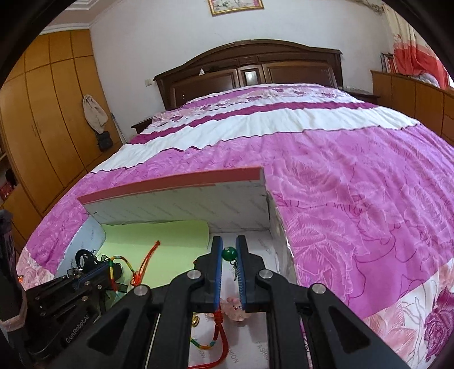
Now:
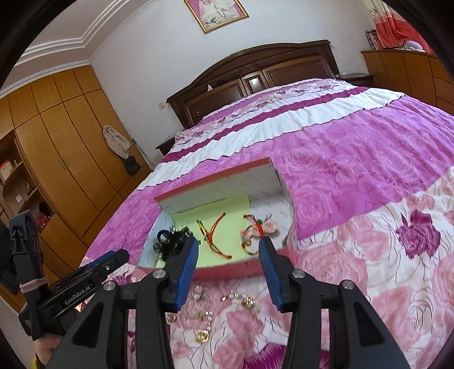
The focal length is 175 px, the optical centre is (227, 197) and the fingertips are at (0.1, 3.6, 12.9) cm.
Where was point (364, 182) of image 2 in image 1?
[404, 241]
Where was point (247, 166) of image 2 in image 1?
[217, 176]
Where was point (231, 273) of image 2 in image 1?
out of view
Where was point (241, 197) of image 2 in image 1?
[198, 224]
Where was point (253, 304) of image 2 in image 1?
out of view
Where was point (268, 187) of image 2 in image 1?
[246, 218]
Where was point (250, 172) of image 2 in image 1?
[219, 187]
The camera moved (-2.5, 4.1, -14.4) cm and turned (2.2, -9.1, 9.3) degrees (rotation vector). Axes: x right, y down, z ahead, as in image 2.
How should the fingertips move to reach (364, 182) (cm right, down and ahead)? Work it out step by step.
Match in image 1: (404, 241)
Lens distortion: too large to triangulate
Depth: about 21.7 cm
Right of the camera: about 22.1 cm
Down from the camera: about -2.4 cm
Offset = (right, down, depth) - fingertips = (22.1, -2.4, 21.7) - (0.1, 3.6, 12.9) = (22.0, -6.0, 8.8) cm
Between the fingers? no
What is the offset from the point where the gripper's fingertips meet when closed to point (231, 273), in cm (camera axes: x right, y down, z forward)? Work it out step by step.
Match in image 1: out of view, so can't triangulate
Depth: about 21.0 cm
Right of the camera: about 0.6 cm
Down from the camera: about 9.8 cm
Offset = (right, down, depth) - fingertips = (0.6, 9.8, 21.0) - (0.1, 3.6, 12.9) = (0.5, 6.2, 8.1) cm
Between the fingers? no
